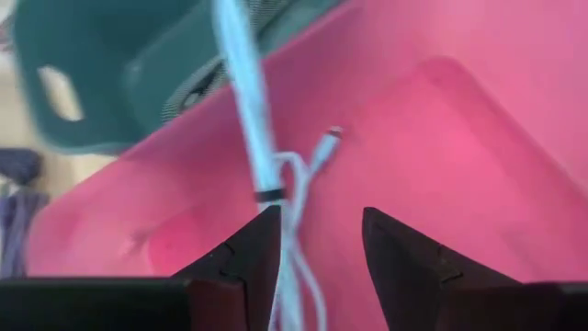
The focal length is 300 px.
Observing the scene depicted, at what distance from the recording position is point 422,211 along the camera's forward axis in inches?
6.10

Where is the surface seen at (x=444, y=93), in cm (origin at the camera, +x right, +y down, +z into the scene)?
(8.4, -4.1, 16.7)

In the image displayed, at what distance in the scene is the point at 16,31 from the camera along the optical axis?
0.172 meters

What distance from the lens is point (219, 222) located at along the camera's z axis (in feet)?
0.622

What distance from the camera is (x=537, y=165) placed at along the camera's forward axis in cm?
14.4

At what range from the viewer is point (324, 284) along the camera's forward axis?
0.160m

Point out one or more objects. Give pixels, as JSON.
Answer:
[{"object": "strand", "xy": [288, 267]}]

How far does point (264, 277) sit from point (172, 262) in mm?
141

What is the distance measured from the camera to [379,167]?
0.549ft

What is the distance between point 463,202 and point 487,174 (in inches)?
0.74

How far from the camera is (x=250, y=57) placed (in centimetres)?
12.6

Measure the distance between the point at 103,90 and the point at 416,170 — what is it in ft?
0.724

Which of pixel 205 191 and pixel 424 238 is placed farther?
pixel 205 191

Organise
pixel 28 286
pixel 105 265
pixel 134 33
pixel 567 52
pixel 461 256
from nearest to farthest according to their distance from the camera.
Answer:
pixel 28 286
pixel 461 256
pixel 567 52
pixel 105 265
pixel 134 33

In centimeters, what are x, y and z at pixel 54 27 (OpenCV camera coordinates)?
(-15.8, -9.2, 19.6)

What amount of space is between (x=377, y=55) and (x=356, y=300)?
0.448 ft

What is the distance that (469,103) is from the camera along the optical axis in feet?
0.529
